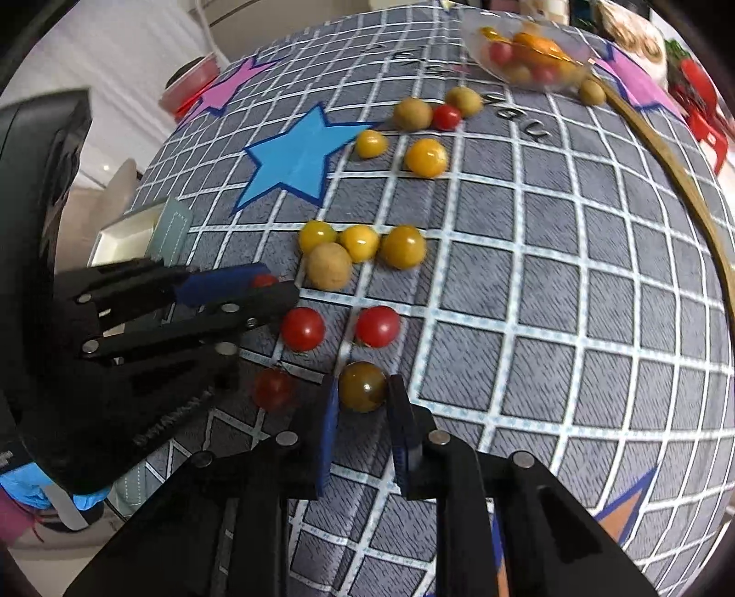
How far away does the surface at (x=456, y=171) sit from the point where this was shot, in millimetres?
~149 millimetres
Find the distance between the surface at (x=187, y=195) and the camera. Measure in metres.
~0.239 metres
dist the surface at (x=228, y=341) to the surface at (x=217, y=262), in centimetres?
~11.8 centimetres
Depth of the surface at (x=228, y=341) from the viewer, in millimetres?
~99 millimetres
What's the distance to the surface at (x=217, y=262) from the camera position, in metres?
~0.190 metres
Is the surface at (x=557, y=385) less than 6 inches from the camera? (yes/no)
yes
